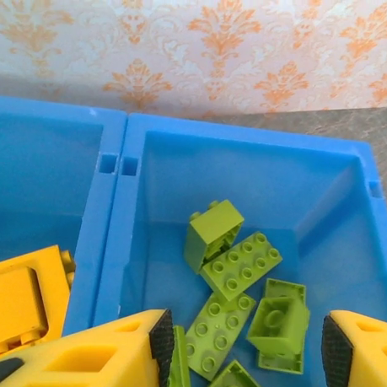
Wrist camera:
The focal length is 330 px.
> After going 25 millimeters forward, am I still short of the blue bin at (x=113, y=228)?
Yep
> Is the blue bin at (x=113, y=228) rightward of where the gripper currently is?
Nope
